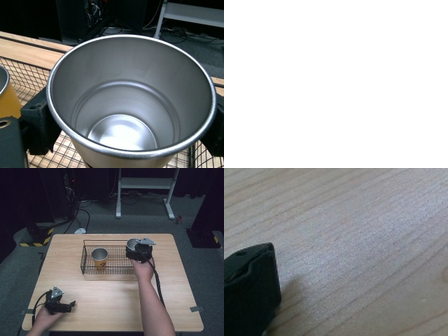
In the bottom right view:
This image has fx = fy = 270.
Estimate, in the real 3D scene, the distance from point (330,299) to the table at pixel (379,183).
0.06 meters
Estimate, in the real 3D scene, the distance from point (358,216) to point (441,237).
0.04 meters
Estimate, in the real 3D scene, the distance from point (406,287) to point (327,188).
0.06 meters
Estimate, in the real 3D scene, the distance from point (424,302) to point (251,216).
0.08 meters
